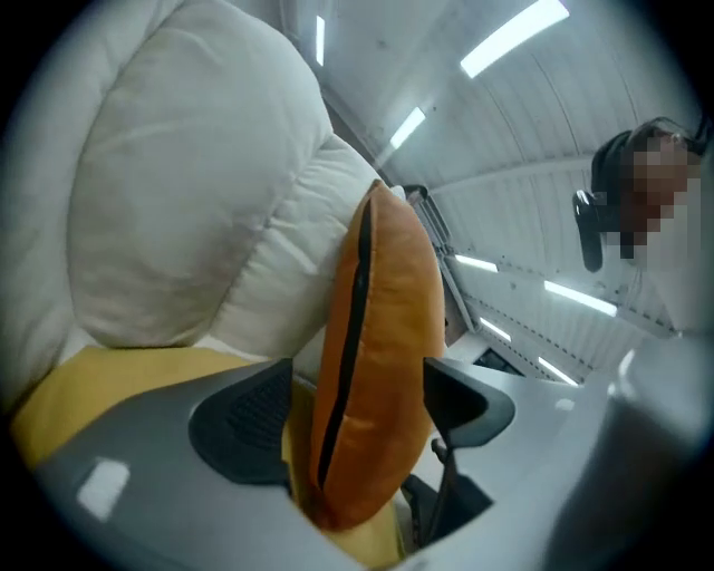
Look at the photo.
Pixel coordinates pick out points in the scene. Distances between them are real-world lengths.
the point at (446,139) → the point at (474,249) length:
2.01 m
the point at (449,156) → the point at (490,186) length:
0.72 m
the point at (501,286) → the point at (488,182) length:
2.13 m
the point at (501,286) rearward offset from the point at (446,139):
1.11 m
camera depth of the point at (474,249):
2.84 m
